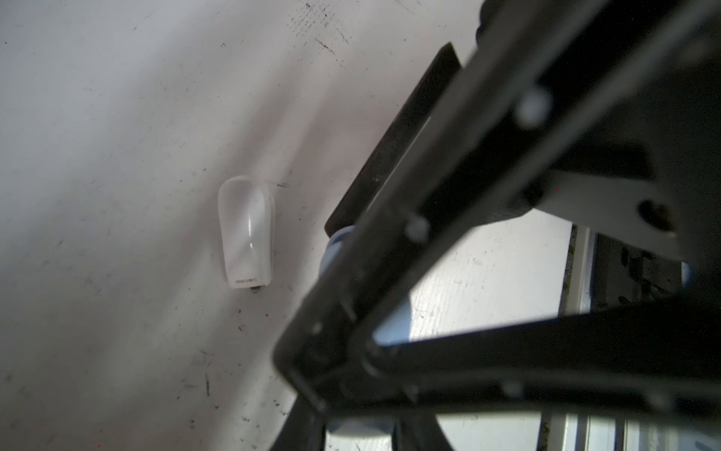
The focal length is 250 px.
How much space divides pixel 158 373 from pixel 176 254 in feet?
0.203

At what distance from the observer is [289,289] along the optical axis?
6.46 inches

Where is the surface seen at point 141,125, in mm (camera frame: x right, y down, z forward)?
(-150, -61, 175)

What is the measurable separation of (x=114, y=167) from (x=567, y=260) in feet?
1.112

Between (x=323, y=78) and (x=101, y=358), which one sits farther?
(x=323, y=78)

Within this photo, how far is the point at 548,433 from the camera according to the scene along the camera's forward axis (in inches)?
6.82

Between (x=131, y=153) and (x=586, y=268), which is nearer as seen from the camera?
(x=131, y=153)

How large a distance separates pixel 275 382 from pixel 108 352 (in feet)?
0.301

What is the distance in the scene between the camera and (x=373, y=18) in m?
0.238

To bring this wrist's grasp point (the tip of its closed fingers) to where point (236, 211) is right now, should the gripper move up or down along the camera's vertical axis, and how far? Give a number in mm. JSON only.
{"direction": "up", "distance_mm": 55}

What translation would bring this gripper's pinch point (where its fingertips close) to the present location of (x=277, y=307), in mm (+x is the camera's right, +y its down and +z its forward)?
(-50, 1, 66)

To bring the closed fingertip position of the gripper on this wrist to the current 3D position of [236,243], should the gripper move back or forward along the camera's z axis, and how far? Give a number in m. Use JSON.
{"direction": "forward", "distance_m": 0.041}

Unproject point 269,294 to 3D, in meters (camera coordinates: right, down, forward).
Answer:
(-0.057, 0.044, 0.161)

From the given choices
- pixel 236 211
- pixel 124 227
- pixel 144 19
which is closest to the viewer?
pixel 236 211

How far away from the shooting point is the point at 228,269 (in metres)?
0.136

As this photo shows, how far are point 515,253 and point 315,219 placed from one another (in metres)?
0.158

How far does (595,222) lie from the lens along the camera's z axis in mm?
75

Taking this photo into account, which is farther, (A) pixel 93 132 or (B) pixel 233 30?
(B) pixel 233 30

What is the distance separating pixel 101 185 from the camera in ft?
0.527

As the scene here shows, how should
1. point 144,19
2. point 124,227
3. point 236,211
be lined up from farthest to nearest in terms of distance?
point 144,19, point 124,227, point 236,211

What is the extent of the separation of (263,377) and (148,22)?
256 mm

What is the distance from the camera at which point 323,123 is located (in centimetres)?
20.0

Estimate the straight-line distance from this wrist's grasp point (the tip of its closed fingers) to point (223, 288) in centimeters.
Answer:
10.6

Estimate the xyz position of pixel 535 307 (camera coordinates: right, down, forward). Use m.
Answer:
(0.134, 0.062, 0.193)

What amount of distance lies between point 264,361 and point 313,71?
0.204 meters

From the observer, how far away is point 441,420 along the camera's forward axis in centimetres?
16.1

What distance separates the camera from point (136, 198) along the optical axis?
0.533 ft
